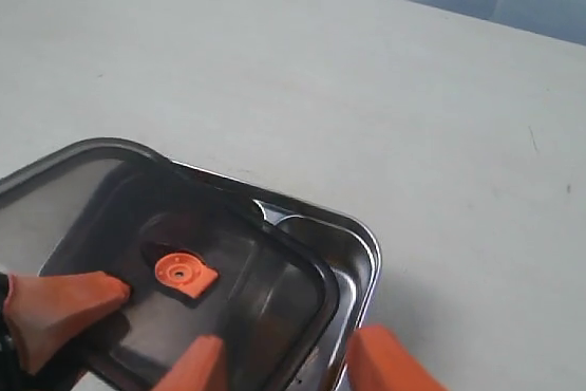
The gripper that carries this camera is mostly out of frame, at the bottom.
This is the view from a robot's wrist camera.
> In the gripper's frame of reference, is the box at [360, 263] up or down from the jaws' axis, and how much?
85 millimetres down
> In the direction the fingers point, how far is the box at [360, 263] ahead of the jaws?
254 millimetres
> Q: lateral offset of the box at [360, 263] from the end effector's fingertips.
55 millimetres to the right
